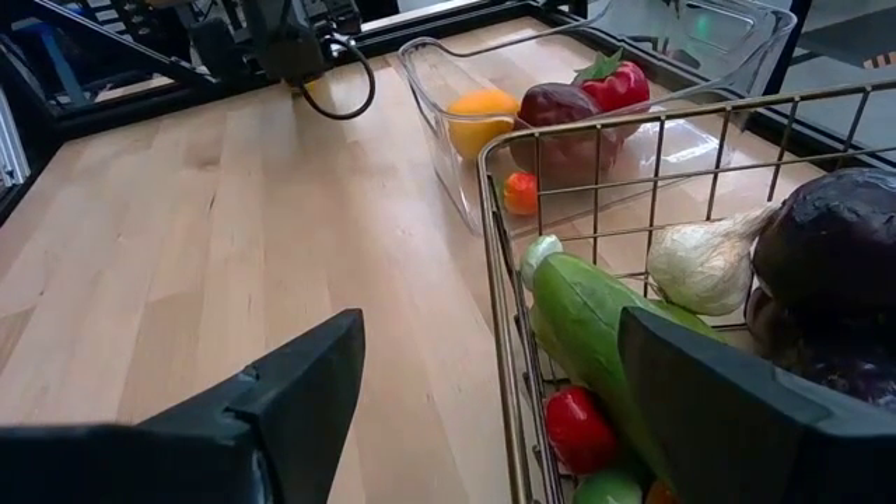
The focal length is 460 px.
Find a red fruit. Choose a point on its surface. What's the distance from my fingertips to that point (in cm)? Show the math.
Where the fingertips would meet: at (491, 328), depth ≈ 10.9 cm
Red fruit: at (580, 433), depth ≈ 17.8 cm
Forward = object depth − fingertip depth = 17.8 − 10.9 = 6.9 cm
Right of the fingertips ≈ 4.2 cm
Down from the fingertips ≈ 5.3 cm
Straight-line distance = √(forward² + right² + down²) = √(6.9² + 4.2² + 5.3²) = 9.7 cm
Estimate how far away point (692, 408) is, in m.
0.080
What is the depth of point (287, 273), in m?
0.338
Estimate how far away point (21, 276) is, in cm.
38.3
